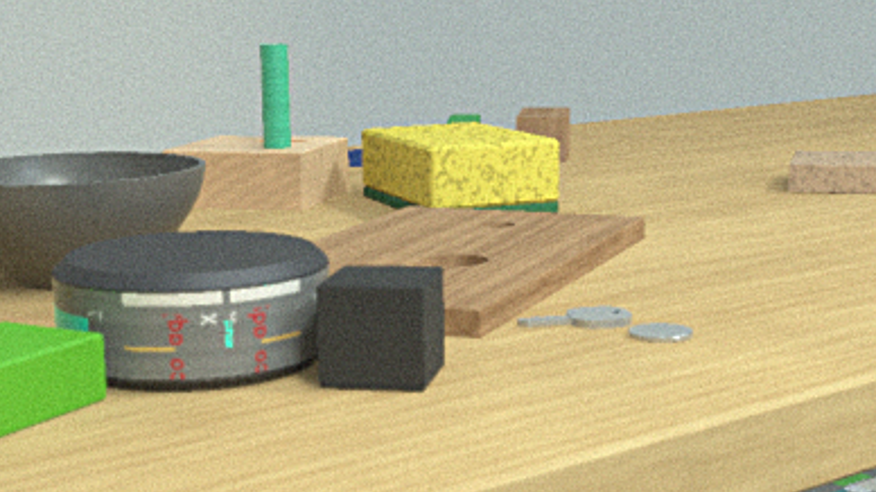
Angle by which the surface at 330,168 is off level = 90°
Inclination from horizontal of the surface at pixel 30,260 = 46°
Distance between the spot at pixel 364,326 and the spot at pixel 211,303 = 4.4 cm
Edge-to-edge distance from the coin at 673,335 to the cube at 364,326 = 6.8 cm
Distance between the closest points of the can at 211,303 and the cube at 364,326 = 0.6 cm
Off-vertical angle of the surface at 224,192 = 0°
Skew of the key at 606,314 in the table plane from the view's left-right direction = 11°
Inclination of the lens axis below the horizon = 10°
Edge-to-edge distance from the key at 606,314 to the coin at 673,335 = 0.7 cm
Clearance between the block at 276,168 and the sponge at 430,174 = 1.6 cm
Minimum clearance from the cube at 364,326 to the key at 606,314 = 5.7 cm
